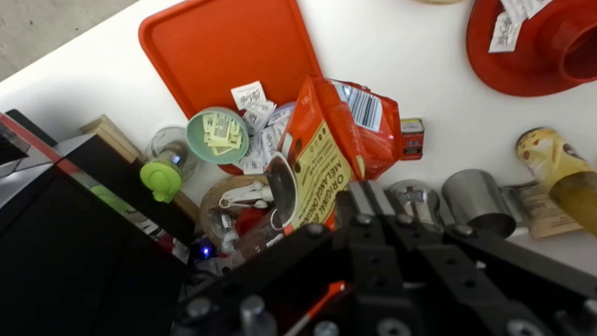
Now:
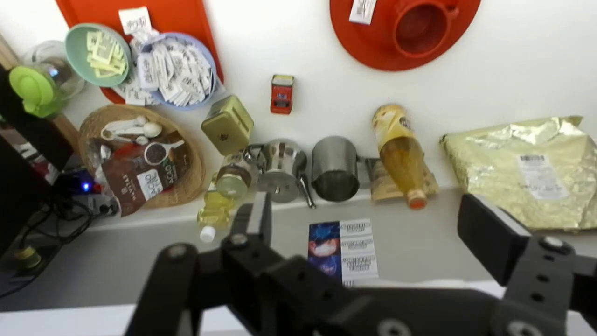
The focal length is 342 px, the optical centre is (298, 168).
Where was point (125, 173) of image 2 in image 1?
[257, 244]
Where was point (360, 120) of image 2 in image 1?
[499, 149]
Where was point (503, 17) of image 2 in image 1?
out of view
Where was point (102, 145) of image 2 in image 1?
[223, 215]
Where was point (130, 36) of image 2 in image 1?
[244, 110]
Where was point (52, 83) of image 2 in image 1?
[178, 171]
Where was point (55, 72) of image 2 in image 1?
[177, 158]
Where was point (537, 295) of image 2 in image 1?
on the gripper
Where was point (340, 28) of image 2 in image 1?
[477, 62]
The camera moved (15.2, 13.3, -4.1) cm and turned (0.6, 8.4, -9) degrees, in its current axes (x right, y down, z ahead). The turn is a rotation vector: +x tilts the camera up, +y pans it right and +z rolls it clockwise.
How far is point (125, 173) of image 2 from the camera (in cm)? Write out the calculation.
Same point in image 1: (257, 244)
Lens distortion: small
Without the rotation = (257, 244) rotated by (-0.6, -8.4, 9) degrees = (193, 239)
Parallax in x = 193 - 125 = 68 px
Pixels from centre = 193 - 298 = -105 px
Depth = (focal length · move right - pixels from centre · move ahead) / parallax = (342 · 15.2 - (-105) · (-4.1)) / 68 = (5198.4 - 430.5) / 68 = 4767.9 / 68 = 70.1 cm
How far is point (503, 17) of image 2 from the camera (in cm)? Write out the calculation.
Same point in image 1: out of view, so can't triangulate
Depth by eye ≈ 62.7 cm
